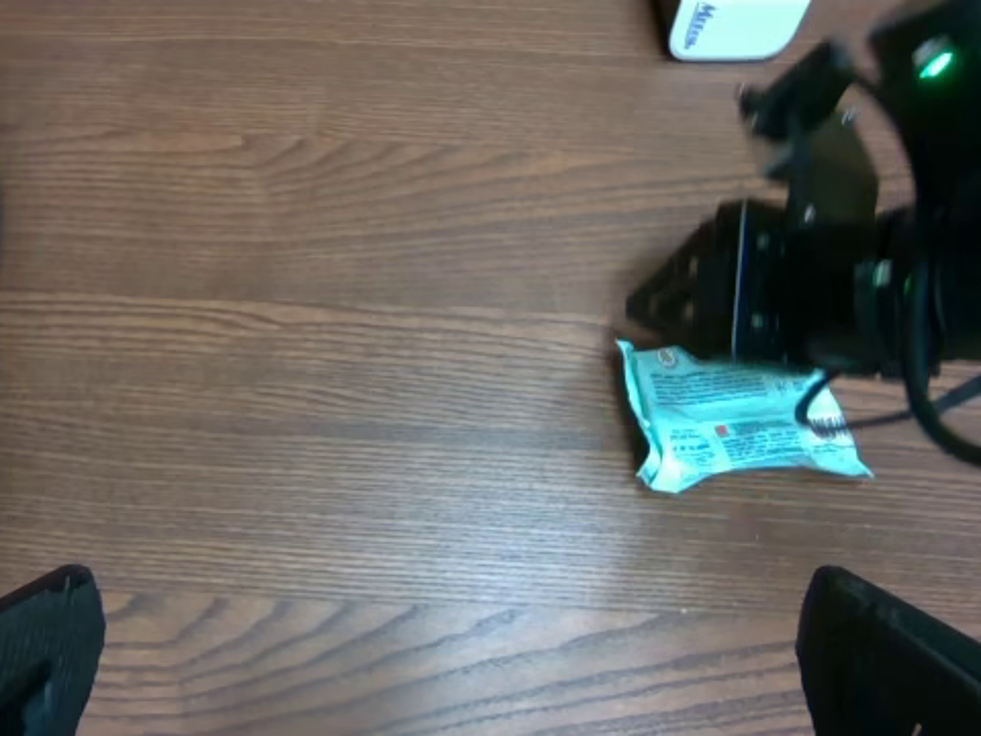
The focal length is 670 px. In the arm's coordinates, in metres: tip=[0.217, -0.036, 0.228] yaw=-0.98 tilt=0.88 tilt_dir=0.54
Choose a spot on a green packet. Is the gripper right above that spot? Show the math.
Green packet: pixel (712, 407)
Spot straight below the gripper: (405, 648)
Error right in the picture ≈ 0.160 m
Error up in the picture ≈ 0.119 m
Picture right, in the arm's axes = (cos(yaw), sin(yaw)) = (cos(-0.98), sin(-0.98)) = (0.557, -0.830)
Picture up, in the arm's axes = (-sin(yaw), cos(yaw)) = (0.830, 0.557)
Move = error right × picture right + error up × picture up = 0.160 × (0.557, -0.830) + 0.119 × (0.830, 0.557) = (0.188, -0.067) m
Target = tip + move = (0.217, -0.036) + (0.188, -0.067) = (0.405, -0.103) m
Distance to move = √(0.188² + (-0.067)²) = 0.200 m
Lined up (within 0.02 m)? 0.200 ≥ 0.02, so no
